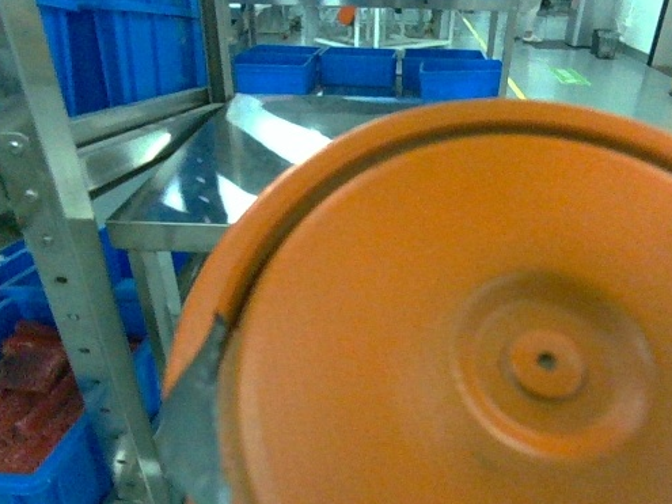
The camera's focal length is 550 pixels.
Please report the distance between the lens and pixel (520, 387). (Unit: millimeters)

97 millimeters

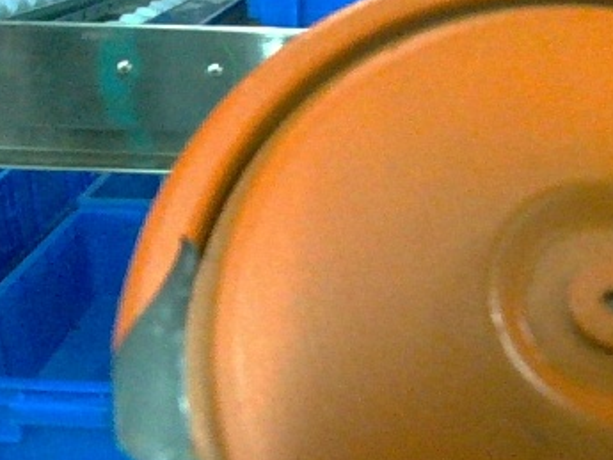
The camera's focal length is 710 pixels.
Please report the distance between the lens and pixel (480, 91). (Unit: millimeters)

83 millimeters

